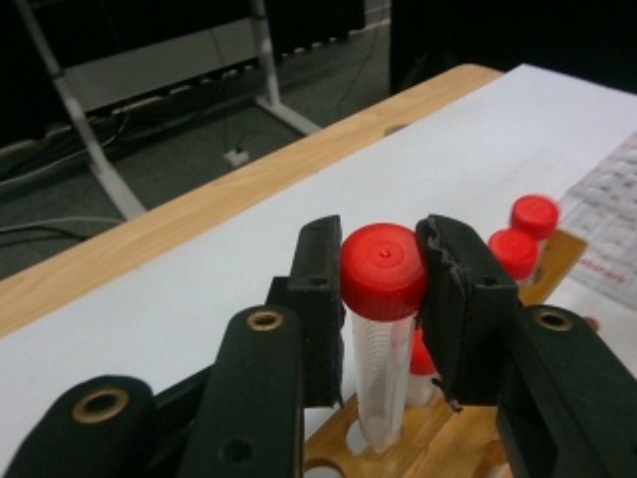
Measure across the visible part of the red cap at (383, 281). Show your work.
Actual span ≈ 2.1 cm
Edges: (383, 224), (383, 319)
Span in pixels = 319 - 224 = 95 px
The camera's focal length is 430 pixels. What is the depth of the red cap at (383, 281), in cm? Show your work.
Depth = focal length * actual span / span in pixels = 430 * 2.1 / 95 = 9.5 cm
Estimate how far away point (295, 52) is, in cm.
241.1
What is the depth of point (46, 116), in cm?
180.3
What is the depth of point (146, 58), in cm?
153.8
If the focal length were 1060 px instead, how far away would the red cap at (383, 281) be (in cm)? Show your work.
Depth = focal length * actual span / span in pixels = 1060 * 2.1 / 95 = 23.4 cm
